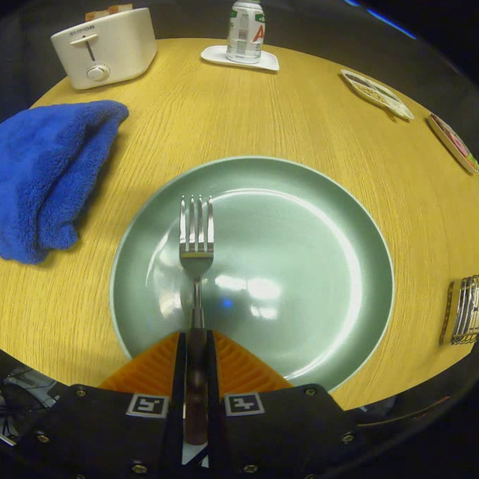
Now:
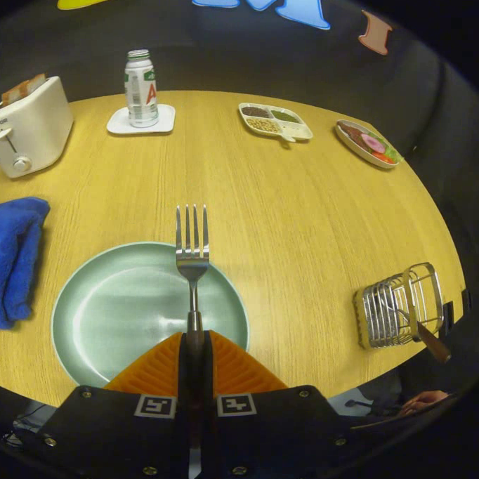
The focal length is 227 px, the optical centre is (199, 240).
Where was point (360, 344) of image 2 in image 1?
[441, 338]
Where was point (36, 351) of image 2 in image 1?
[71, 302]
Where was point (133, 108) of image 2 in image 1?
[235, 43]
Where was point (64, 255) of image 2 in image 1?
[146, 165]
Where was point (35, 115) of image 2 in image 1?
[127, 27]
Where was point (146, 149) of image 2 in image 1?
[255, 80]
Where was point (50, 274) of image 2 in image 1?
[120, 188]
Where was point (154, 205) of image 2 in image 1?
[274, 130]
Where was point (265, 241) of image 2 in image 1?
[391, 201]
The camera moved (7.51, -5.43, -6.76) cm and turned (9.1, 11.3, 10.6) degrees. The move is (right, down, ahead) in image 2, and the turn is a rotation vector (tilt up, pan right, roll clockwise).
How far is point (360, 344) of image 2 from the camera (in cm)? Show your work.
Same point in image 1: (441, 338)
Lens distortion: too large to triangulate
Depth ~ 21.2 cm
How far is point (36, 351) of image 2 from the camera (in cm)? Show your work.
Same point in image 1: (71, 302)
Lens distortion: too large to triangulate
Depth ~ 18.1 cm
